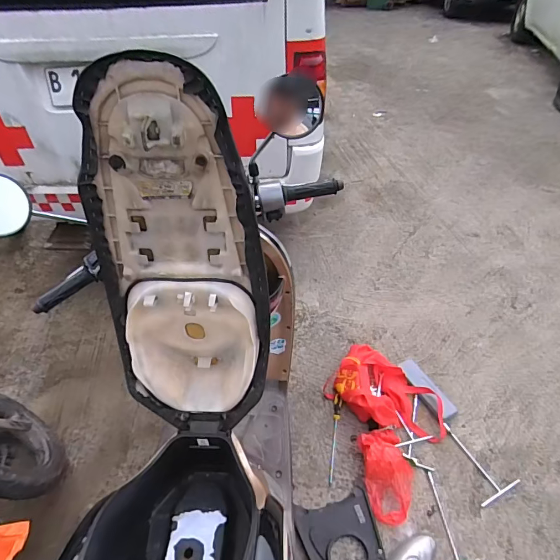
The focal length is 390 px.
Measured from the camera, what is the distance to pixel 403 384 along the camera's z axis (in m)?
1.606

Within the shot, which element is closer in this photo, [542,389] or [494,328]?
[542,389]

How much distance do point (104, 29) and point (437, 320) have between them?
180.7 centimetres

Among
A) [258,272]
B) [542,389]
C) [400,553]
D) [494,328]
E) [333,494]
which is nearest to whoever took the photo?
[258,272]

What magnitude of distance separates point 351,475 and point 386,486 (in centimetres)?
12.6

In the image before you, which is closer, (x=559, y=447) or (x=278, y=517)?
(x=278, y=517)

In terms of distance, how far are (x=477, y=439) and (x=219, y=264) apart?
1281 millimetres

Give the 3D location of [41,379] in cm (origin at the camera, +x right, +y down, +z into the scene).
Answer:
(-104.7, 43.6, 171.8)

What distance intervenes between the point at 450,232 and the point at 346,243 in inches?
25.00

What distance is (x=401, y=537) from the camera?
1245 millimetres

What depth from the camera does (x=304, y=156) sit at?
166.6cm

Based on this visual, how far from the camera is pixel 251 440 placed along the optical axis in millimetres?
1204

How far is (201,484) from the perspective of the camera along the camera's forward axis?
3.222ft

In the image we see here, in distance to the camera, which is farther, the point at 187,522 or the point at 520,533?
the point at 520,533

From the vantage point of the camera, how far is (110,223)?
27.24 inches

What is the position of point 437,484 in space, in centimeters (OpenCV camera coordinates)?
(54.6, 70.7, 135.4)

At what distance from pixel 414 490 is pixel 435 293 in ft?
3.243

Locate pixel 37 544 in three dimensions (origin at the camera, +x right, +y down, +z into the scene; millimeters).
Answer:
(-784, 855, 1268)

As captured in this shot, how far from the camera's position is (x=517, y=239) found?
87.36 inches

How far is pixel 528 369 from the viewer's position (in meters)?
1.648

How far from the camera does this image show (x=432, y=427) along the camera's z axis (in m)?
1.488

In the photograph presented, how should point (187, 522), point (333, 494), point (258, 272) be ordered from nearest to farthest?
point (258, 272) → point (187, 522) → point (333, 494)

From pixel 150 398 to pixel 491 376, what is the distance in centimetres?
140.5
